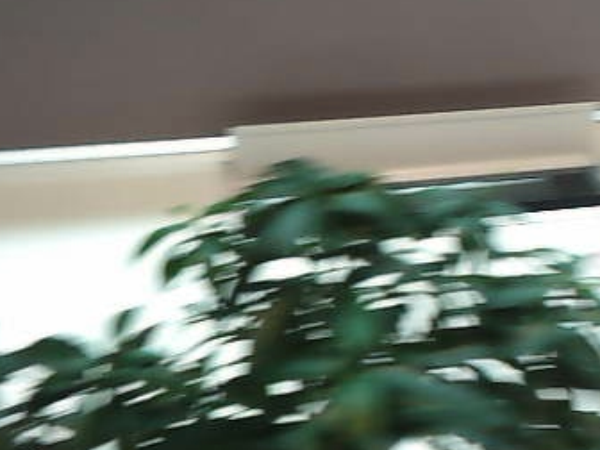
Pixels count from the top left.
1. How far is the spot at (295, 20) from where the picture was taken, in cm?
72.8 centimetres
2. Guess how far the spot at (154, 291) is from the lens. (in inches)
26.8 inches
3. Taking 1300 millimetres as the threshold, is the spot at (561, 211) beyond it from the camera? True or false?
False
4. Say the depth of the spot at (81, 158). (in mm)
829 millimetres
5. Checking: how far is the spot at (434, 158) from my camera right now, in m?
0.826 metres
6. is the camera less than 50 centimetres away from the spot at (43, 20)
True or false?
False
